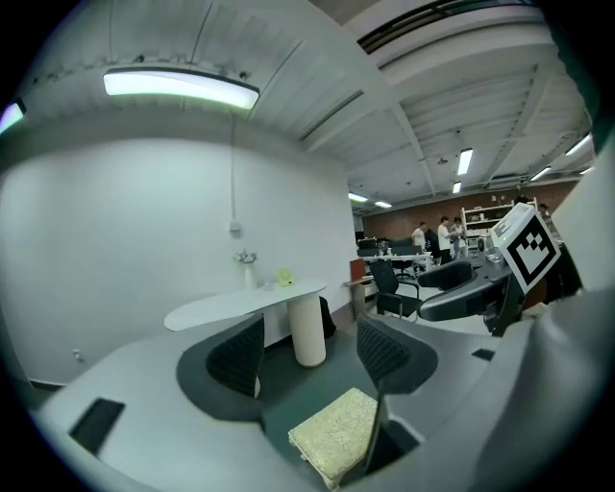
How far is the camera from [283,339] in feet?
5.078

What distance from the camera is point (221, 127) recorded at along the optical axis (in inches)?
47.06

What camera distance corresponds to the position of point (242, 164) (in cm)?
137.3

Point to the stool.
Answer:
[336,433]

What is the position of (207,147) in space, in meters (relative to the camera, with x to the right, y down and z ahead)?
(-1.039, -0.980, 1.119)

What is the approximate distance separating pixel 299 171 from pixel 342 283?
72.97 inches

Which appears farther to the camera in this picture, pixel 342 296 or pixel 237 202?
pixel 342 296

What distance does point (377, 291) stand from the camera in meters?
2.060

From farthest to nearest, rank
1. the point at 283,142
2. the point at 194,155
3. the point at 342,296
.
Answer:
the point at 342,296, the point at 283,142, the point at 194,155

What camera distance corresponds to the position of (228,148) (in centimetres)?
126.4

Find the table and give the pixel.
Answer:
(241, 307)

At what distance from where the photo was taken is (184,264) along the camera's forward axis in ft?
3.273

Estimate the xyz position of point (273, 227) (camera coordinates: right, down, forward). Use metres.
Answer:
(-0.408, -0.191, 1.579)

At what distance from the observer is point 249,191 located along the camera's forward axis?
4.646 feet

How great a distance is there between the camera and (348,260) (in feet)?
8.080

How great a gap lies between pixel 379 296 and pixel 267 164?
2.363 metres

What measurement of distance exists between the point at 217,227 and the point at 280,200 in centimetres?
76.6

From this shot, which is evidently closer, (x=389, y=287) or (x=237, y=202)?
(x=237, y=202)

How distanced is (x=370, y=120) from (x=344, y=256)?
2.116 metres
